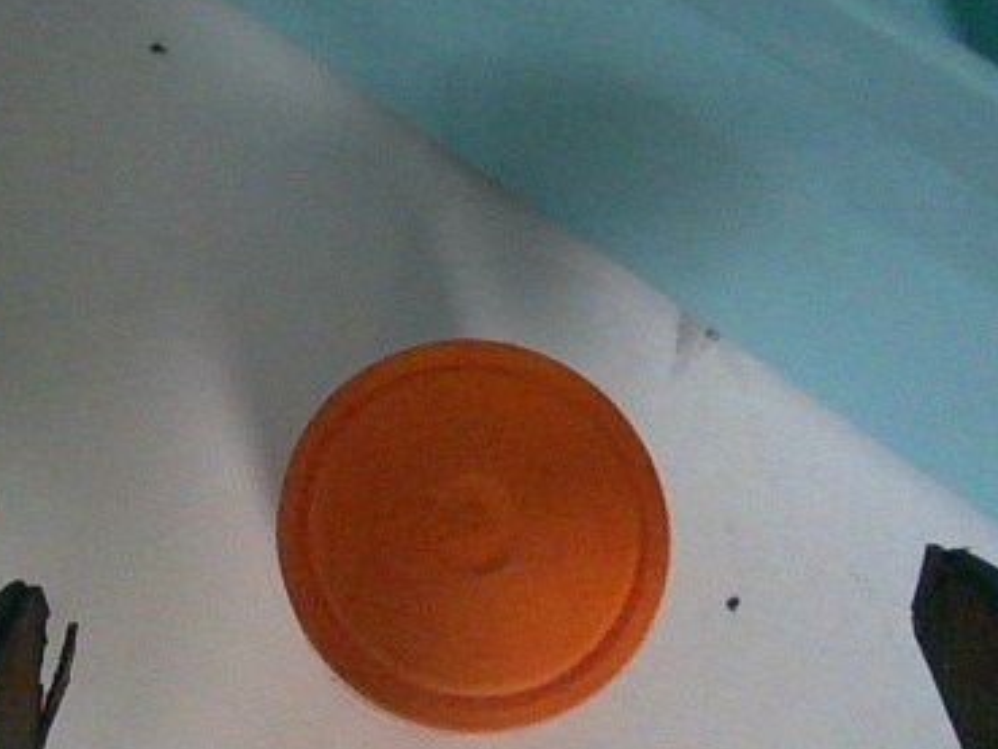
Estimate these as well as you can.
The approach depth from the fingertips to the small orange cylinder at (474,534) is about 0.022 metres.
